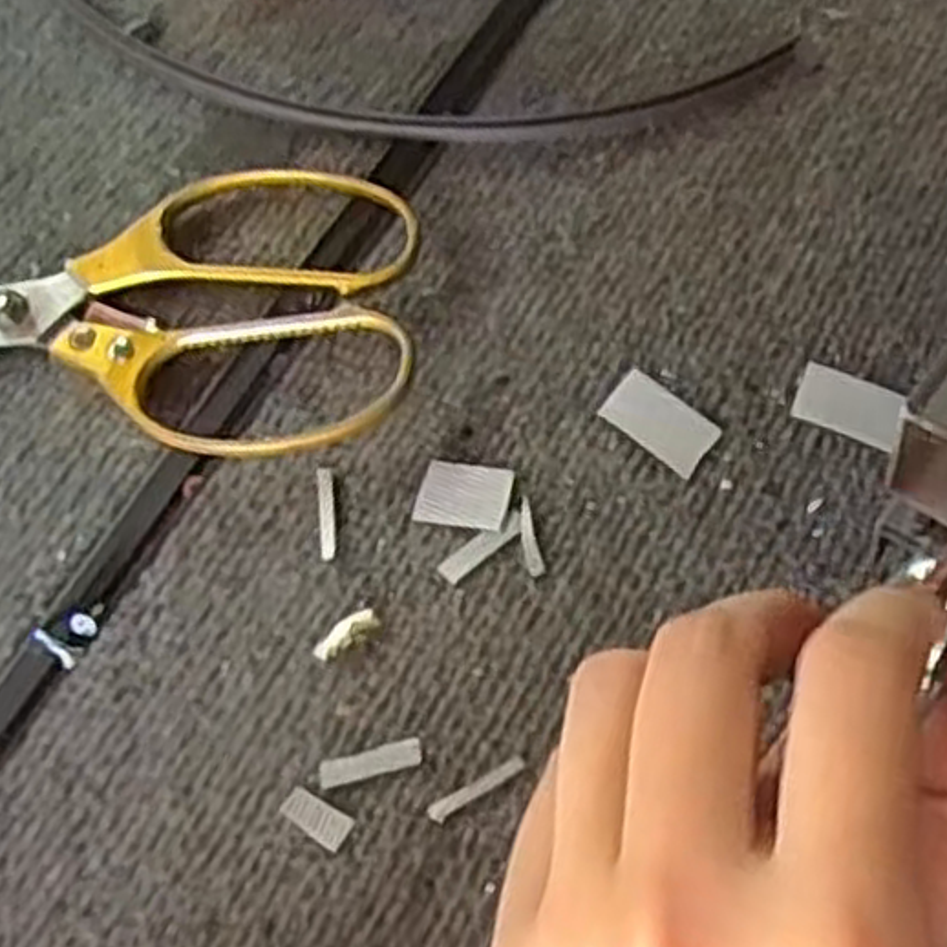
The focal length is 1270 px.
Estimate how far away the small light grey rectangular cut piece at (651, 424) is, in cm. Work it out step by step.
Edge pixels: (613, 389), (705, 456)
Physical size ≈ 3.1 cm
Apparent size = √((705 - 613)² + (456 - 389)²) = 114 px
Depth = focal length × physical size / apparent size = 1270 × 3.1 / 114 = 34.5 cm
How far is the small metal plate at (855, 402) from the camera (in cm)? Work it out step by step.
Edge pixels: (796, 388), (901, 428)
Physical size ≈ 3.1 cm
Apparent size = √((901 - 796)² + (428 - 388)²) = 112 px
Depth = focal length × physical size / apparent size = 1270 × 3.1 / 112 = 35.2 cm
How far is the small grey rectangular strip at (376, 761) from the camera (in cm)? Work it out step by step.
Edge pixels: (317, 778), (422, 749)
Physical size ≈ 2.6 cm
Apparent size = √((422 - 317)² + (778 - 749)²) = 109 px
Depth = focal length × physical size / apparent size = 1270 × 2.6 / 109 = 30.3 cm
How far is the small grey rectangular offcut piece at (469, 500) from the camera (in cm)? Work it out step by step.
Edge pixels: (417, 491), (510, 503)
Physical size ≈ 2.5 cm
Apparent size = √((510 - 417)² + (503 - 491)²) = 94 px
Depth = focal length × physical size / apparent size = 1270 × 2.5 / 94 = 33.8 cm
